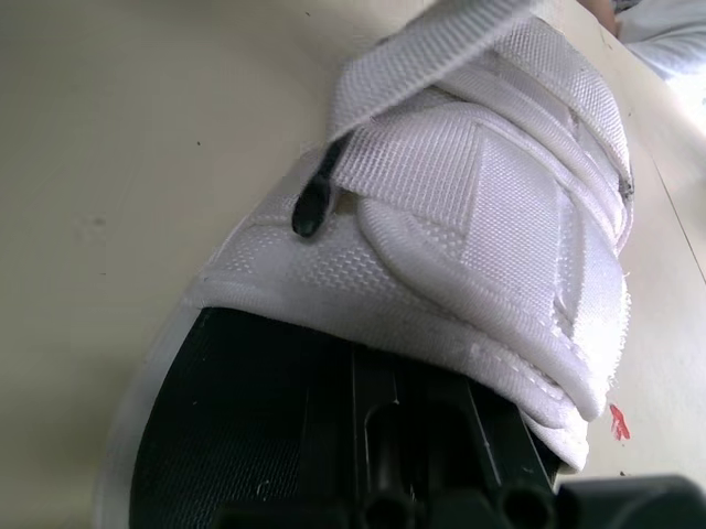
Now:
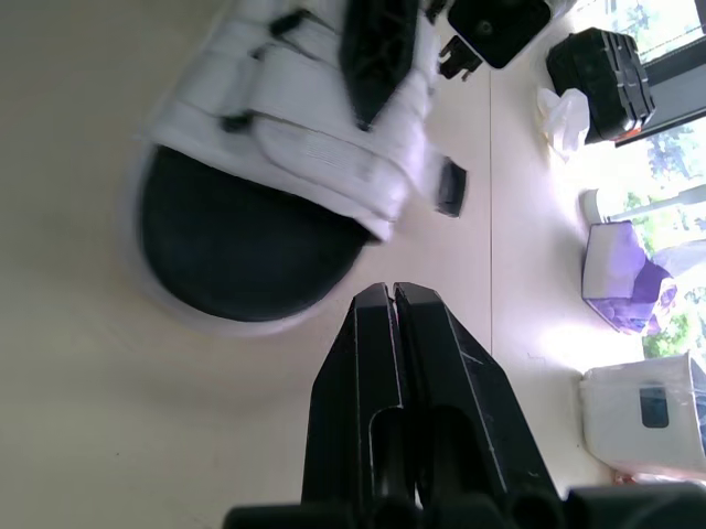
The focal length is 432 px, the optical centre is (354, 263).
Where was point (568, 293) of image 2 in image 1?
out of view
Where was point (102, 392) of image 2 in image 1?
out of view
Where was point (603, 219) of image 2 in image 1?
out of view
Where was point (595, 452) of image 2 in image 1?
out of view
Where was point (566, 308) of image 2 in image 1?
out of view
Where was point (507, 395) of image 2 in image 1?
on the gripper
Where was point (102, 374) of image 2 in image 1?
out of view
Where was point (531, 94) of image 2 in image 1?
out of view
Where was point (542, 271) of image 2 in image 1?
out of view
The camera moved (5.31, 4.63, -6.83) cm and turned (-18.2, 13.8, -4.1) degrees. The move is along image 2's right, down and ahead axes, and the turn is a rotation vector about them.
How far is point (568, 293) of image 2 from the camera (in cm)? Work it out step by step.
Same point in image 1: out of view, so can't triangulate
Estimated depth ≈ 40.7 cm
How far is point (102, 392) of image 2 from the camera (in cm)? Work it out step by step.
Same point in image 1: out of view, so can't triangulate
Estimated depth ≈ 13.3 cm
